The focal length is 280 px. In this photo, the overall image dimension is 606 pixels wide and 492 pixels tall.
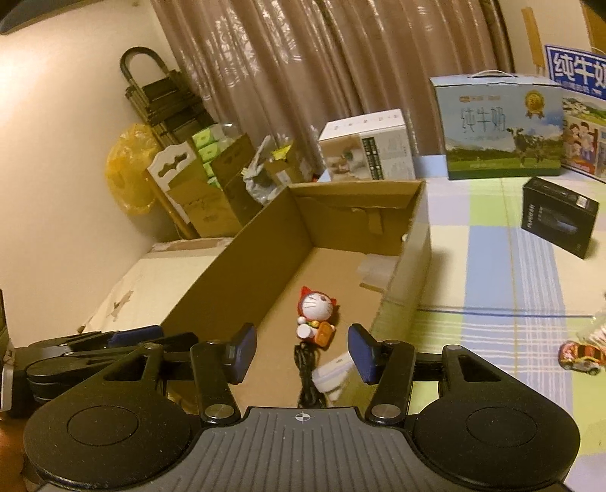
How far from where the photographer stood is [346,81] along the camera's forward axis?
1.196 metres

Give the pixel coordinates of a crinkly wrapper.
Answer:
(597, 329)

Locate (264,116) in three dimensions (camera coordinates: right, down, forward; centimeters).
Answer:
(-23.9, -88.0, 154.6)

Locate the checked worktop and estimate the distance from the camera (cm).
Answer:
[492, 265], 32.8 cm

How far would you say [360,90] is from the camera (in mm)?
1203

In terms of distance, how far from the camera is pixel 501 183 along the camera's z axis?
1.442 ft

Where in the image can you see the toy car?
[580,358]

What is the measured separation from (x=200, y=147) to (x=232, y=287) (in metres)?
1.202

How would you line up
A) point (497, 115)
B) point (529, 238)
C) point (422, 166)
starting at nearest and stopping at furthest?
point (529, 238) < point (497, 115) < point (422, 166)

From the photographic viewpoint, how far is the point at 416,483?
35 millimetres

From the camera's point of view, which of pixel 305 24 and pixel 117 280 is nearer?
pixel 305 24

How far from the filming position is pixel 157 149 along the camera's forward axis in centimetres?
123.7

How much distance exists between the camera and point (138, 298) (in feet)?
3.746

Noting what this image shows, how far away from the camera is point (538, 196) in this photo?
0.289 metres

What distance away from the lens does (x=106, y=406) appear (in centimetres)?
4.8

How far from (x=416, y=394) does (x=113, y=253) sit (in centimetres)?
156.6

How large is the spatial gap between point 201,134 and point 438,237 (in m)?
1.262

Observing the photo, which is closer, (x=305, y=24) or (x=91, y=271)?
(x=305, y=24)

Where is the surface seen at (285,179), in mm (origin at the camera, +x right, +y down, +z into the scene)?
(-72, -325, 1098)

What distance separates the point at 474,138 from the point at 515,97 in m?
0.124
